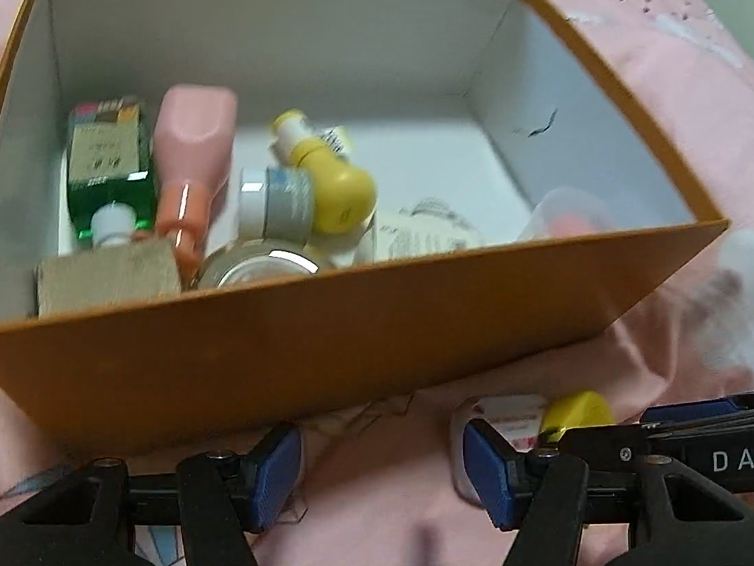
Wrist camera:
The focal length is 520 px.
Does the small jar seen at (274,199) measure over 2.2 in across?
No.
Hey, the place where the yellow bottle seen at (342,186) is: how would the small jar seen at (274,199) have to move to get there, in the camera's left/right, up/down and forward/back? (Unit: inches)
1.2 in to the right; 0.4 in up; 0.9 in forward.
is the yellow bottle seen at (342,186) farther from the camera than the box seen at (465,90) or closer? one word please
Closer.
To be placed on the small jar, does the box seen at (465,90) have to go down or up in the frame?
Down.
